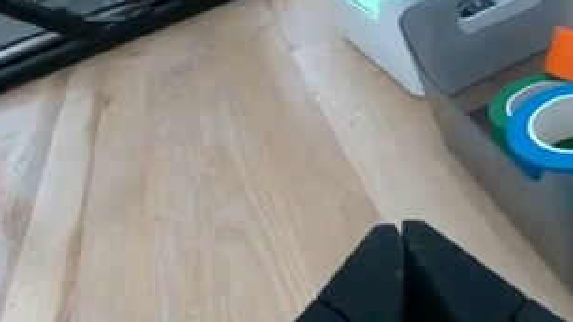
Give the depth of pixel 242,73 relative to the camera. Answer in inches. Round it. Answer in a sentence.
=> It's roughly 22 inches from the lens.
Could you work out the distance between pixel 83,176 and pixel 135,6 in inches? Round it. Answer in a sentence.
=> I get 14 inches.
Judging from the image, how far is pixel 388,8 from pixel 377,219 in inches? Round it. Tell me briefly.
=> Roughly 5 inches.
Where along the depth axis is pixel 141,58, counting from the camera in inches? Round it. Answer in a sentence.
=> Its depth is about 27 inches.
Need to know the nearer one: pixel 377,219 or pixel 96,42. Answer in a sentence.
=> The nearer one is pixel 377,219.
